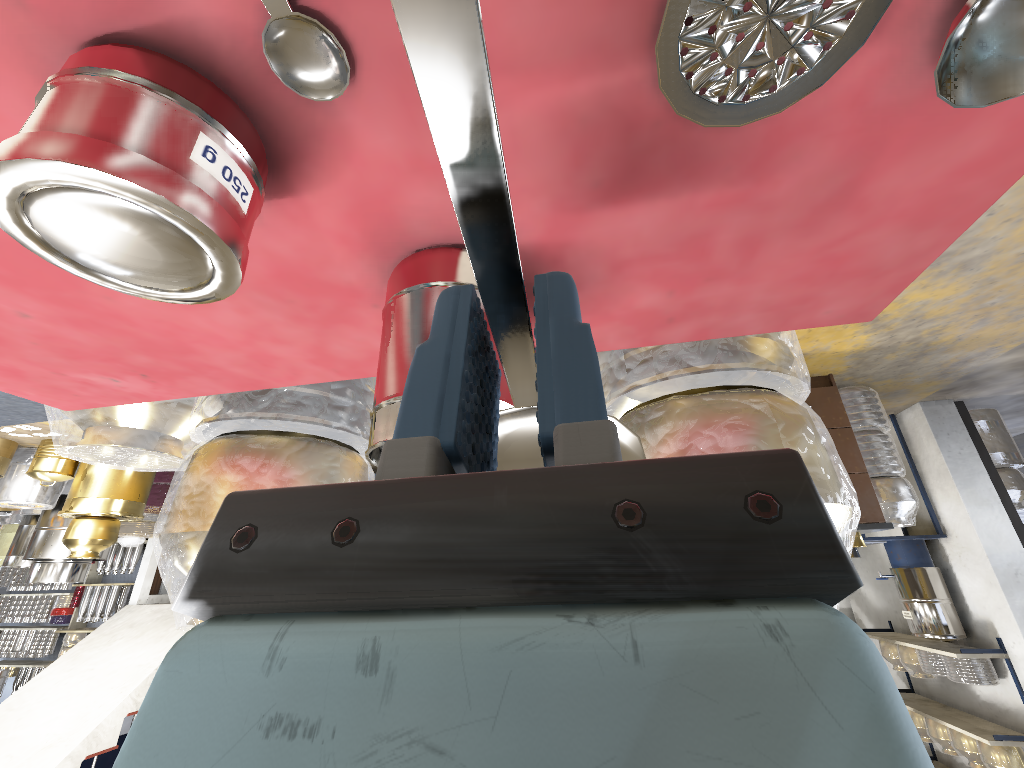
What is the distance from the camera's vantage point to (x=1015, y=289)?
1758 millimetres

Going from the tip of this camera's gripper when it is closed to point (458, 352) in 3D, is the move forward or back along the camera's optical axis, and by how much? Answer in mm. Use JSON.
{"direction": "back", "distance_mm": 30}

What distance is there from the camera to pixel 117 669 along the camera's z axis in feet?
11.641

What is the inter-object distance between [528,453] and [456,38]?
0.458 ft

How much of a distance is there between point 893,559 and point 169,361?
4021 mm

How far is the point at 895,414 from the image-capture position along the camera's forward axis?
3.143 metres

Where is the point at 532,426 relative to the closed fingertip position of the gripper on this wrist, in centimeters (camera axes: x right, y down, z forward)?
(0.7, 3.3, 3.6)

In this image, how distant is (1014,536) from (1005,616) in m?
0.456

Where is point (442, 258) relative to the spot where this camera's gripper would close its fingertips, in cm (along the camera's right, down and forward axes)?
(-5.2, -7.6, 18.6)

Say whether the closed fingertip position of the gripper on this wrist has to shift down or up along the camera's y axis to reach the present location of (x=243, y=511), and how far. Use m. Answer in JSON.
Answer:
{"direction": "down", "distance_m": 0.038}

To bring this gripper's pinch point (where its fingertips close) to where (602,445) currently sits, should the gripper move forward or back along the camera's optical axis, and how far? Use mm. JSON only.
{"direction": "back", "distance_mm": 55}

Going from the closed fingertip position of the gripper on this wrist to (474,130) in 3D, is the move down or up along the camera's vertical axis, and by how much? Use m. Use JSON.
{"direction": "up", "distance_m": 0.033}

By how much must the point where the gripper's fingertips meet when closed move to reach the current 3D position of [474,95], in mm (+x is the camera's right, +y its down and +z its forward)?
(-8, -37, -51)

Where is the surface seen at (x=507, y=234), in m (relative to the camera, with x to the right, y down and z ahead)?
(-0.001, -0.034, 0.099)

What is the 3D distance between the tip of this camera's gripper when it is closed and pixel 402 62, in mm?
169

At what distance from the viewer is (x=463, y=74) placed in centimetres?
7.7

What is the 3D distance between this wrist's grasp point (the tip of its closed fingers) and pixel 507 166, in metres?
0.177

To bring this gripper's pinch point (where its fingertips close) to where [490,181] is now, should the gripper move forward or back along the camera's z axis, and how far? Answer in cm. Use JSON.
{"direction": "back", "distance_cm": 4.0}

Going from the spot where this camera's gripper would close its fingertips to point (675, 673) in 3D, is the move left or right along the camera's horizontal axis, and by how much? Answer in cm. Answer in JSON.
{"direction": "right", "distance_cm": 1.7}

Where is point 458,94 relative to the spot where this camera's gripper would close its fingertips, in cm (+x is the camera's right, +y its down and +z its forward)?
(-1.1, -3.7, -5.1)
